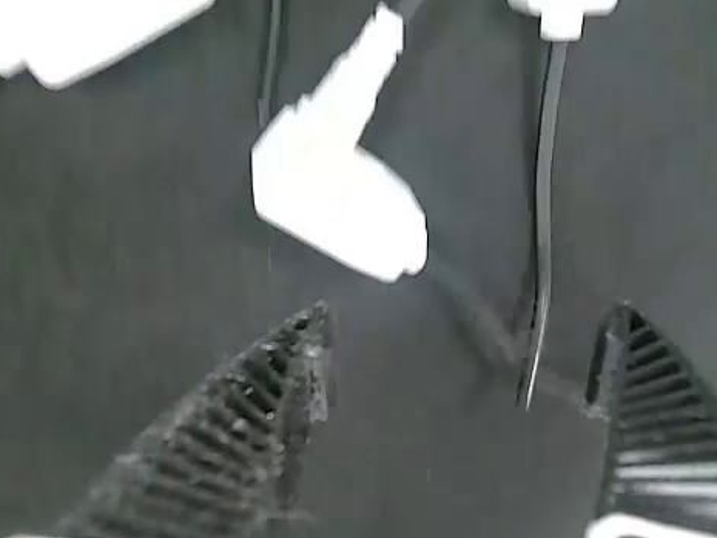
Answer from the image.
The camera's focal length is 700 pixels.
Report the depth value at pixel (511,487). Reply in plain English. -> The z-distance from the camera to pixel (511,487) is 30.0 centimeters.
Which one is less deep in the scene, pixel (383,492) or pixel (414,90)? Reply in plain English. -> Of pixel (383,492) and pixel (414,90), the shallower in depth is pixel (414,90).
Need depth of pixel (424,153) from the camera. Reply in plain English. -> The distance from the camera to pixel (424,153) comes out to 22.2 centimeters.
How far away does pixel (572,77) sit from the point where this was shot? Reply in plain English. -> The camera is separated from pixel (572,77) by 22.1 centimeters.
